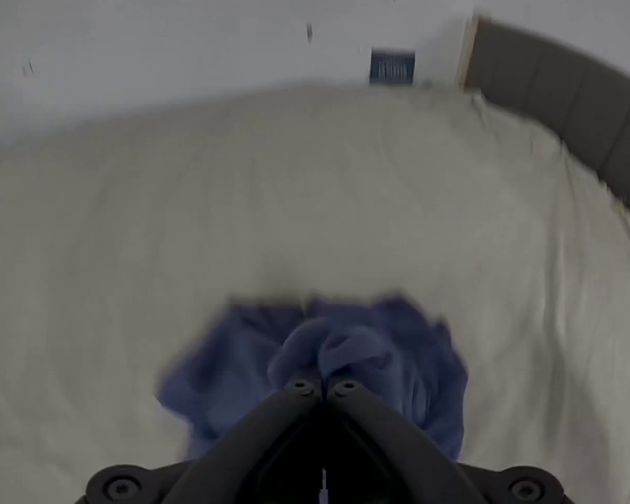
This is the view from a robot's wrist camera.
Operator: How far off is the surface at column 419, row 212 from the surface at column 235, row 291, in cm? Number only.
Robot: 28
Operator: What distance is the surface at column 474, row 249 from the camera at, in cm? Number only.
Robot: 37
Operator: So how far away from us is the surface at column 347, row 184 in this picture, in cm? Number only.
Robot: 46
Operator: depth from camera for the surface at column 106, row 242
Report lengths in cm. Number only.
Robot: 36
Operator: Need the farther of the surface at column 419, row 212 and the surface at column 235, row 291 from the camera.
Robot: surface at column 419, row 212
